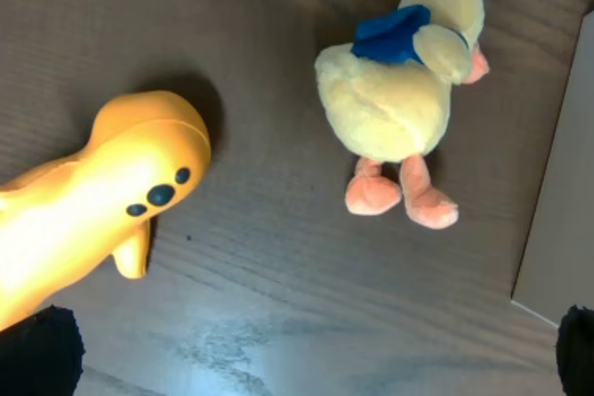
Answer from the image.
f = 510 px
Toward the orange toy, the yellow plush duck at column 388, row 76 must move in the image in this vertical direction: down.
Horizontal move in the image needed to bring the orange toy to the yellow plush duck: right.
